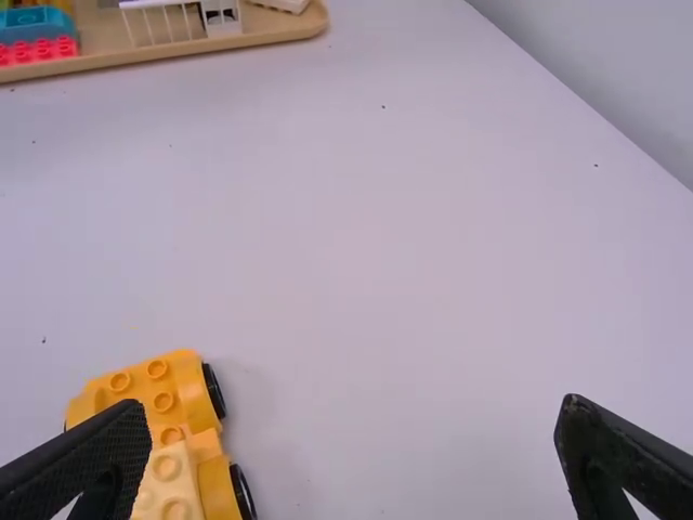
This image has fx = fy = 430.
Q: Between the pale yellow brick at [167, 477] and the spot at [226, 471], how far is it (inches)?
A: The segment joining the spot at [226, 471] and the pale yellow brick at [167, 477] has a length of 0.9 inches.
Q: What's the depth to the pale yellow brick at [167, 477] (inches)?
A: The picture puts the pale yellow brick at [167, 477] at a depth of 6.0 inches.
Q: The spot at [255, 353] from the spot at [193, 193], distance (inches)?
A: As the crow flies, the spot at [255, 353] to the spot at [193, 193] is 5.0 inches.
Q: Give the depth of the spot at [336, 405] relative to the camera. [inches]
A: The depth at the spot at [336, 405] is 8.2 inches.
